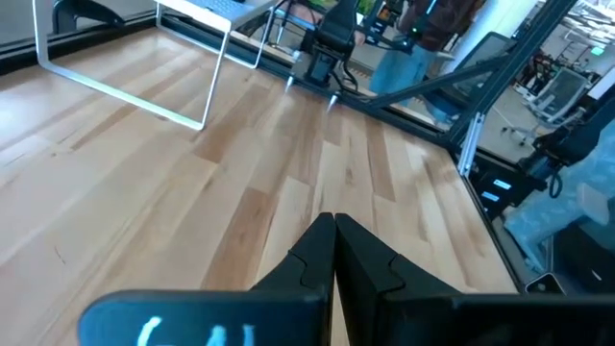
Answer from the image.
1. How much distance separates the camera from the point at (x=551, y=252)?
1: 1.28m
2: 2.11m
1
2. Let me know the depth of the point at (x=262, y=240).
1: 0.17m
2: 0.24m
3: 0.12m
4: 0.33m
4
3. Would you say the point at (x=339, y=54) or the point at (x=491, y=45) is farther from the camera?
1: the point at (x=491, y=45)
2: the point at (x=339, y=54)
1
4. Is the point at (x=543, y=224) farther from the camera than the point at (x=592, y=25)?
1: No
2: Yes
1
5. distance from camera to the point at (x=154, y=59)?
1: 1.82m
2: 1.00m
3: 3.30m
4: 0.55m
4
